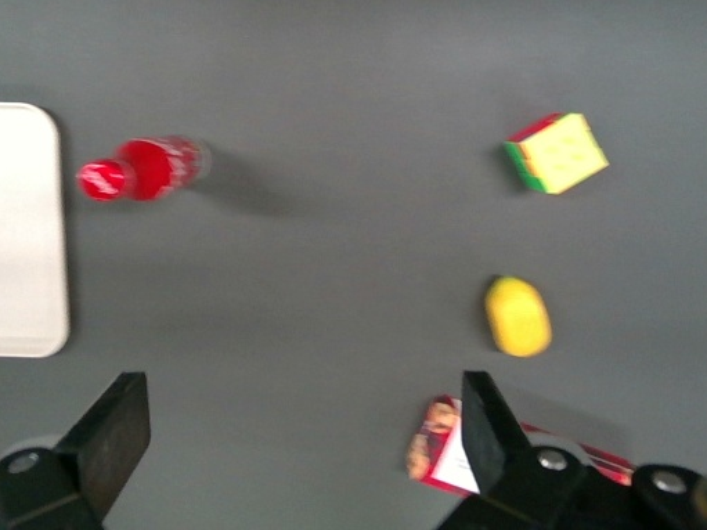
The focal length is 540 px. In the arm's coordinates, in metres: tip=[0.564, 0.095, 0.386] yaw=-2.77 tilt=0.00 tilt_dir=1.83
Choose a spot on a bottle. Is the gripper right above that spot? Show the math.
Bottle: at (147, 169)
Going straight down, the gripper lands at: (325, 199)
Error right in the image ≈ -0.121 m
Error up in the image ≈ 0.046 m
Image right, in the arm's axes = (cos(yaw), sin(yaw)) = (cos(-2.77), sin(-2.77)) = (-0.932, -0.363)
Image up, in the arm's axes = (-sin(yaw), cos(yaw)) = (0.363, -0.932)
Move = error right × image right + error up × image up = -0.121 × (-0.932, -0.363) + 0.046 × (0.363, -0.932) = (0.129, 0.001) m
Target = tip + move = (0.564, 0.095) + (0.129, 0.001) = (0.693, 0.096) m
Length of the move = √(0.129² + 0.001²) = 0.129 m
Lined up (within 0.02 m)? 0.129 ≥ 0.02, so no
